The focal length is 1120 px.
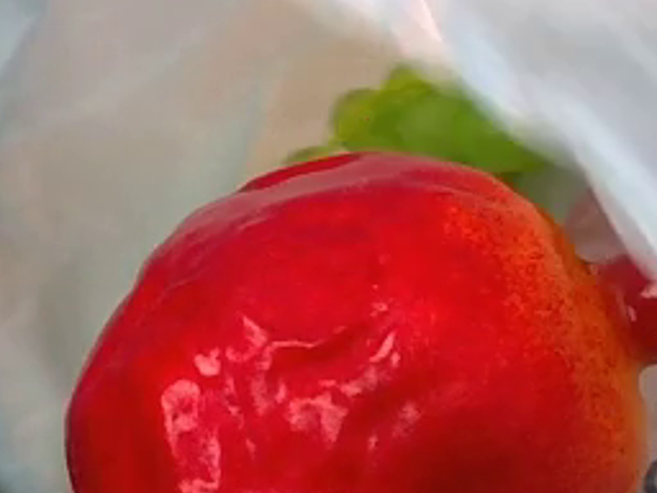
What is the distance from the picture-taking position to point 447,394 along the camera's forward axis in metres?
0.11

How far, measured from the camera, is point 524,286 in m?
0.11

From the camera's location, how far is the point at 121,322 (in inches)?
4.73

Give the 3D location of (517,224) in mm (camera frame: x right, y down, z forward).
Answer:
(20, -2, 120)

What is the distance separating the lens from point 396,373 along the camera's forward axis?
0.350 feet

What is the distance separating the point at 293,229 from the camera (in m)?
0.11

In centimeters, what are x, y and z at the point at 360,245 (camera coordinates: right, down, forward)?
(0.3, 0.0, 11.2)

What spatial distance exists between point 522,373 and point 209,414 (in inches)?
1.23

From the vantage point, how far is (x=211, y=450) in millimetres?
108

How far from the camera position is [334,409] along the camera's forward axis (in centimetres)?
10.7

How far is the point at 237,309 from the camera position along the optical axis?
111mm

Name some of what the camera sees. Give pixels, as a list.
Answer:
- green grapes (429,116)
